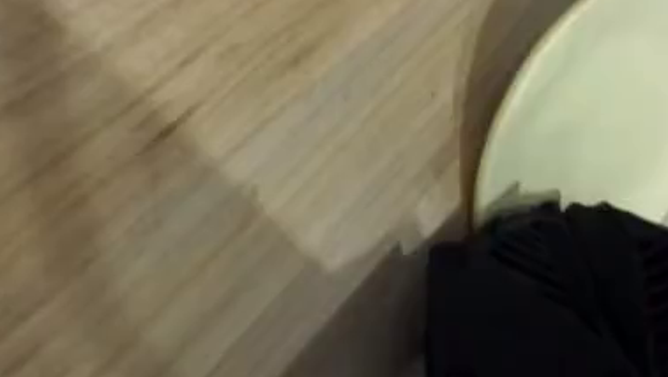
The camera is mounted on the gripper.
Estimate the camera's range to the plate @ (612, 94). Answer in mm. -> Maybe 187 millimeters.
Which of point (172, 257) or point (493, 282) is the shorter distance from the camera? -> Point (172, 257) sits closer.
Need depth of point (371, 213) from the camera. Answer in mm. -> Roughly 144 millimeters from the viewpoint.
Tell me how far it is between point (172, 257) and the plate @ (612, 94). Answer in mm. -> The distance is about 143 millimeters.
Find the distance between point (430, 117) and the camera. Answer in mm. -> The camera is 158 millimeters from point (430, 117).
which one is more distant point (283, 206) or point (456, 227) -> I think point (456, 227).
is the camera less than 400 millimeters away from point (550, 197)
(Y/N) -> Y.
I'd like to know the distance between point (493, 282) and point (550, 197). Answer in mm. -> About 51 millimeters apart.
